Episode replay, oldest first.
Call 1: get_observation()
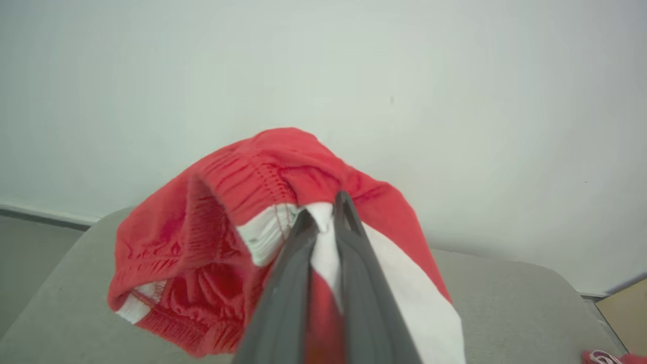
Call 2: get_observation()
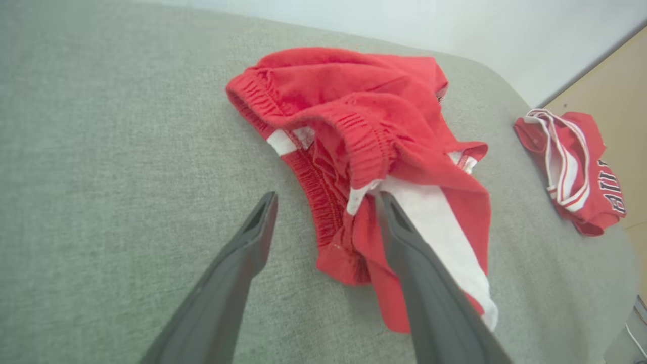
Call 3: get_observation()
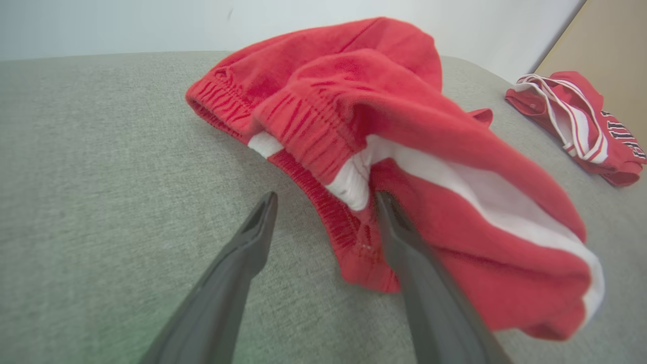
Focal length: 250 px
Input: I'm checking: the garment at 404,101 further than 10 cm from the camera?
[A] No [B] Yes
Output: A
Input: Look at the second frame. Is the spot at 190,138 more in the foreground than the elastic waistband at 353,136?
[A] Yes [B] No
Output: B
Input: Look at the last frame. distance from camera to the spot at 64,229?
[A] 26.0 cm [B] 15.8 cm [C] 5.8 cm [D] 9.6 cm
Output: D
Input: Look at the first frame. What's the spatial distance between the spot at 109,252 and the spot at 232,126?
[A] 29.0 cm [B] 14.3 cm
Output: A
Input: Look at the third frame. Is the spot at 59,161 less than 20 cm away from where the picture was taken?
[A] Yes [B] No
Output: A
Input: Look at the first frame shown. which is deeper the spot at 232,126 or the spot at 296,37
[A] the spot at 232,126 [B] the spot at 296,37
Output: A
